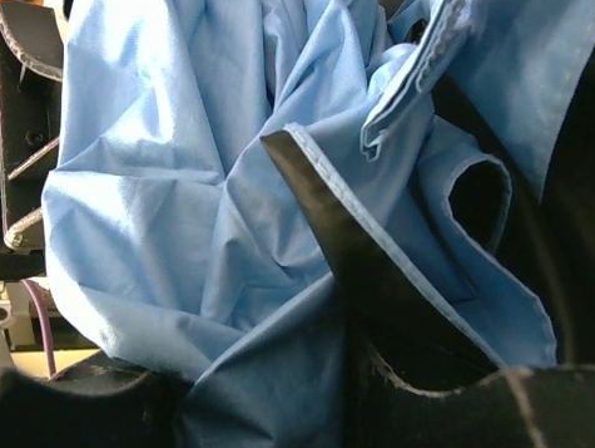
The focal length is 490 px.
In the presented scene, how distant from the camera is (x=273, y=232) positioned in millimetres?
88

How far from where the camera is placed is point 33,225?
0.16 meters

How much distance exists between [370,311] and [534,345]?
0.101ft

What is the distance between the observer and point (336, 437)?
0.309 ft

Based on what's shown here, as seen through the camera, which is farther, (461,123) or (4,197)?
(4,197)

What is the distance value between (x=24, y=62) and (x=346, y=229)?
0.15 m

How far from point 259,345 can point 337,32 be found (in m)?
0.06

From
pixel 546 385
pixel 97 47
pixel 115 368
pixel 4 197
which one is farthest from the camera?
pixel 4 197

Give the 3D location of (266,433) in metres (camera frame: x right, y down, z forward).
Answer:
(-0.005, 0.035, 0.083)

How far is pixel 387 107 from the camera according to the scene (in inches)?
3.58

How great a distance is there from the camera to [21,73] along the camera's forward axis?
0.18m

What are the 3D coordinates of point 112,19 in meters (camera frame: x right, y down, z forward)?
(-0.039, -0.043, 0.101)

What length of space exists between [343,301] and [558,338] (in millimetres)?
39

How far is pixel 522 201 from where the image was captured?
3.77 inches

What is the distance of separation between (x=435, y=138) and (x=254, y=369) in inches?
2.30

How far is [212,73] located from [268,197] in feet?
0.11

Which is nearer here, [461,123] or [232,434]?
[232,434]

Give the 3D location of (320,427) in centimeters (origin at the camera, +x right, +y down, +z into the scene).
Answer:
(0.4, 3.7, 9.1)

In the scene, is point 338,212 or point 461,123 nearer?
point 338,212

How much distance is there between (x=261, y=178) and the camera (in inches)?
3.50

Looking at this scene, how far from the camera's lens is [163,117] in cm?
9.2

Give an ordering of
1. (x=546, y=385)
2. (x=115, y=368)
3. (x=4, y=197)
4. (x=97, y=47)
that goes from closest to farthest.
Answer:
1. (x=546, y=385)
2. (x=115, y=368)
3. (x=97, y=47)
4. (x=4, y=197)

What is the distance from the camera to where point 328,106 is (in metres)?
0.10
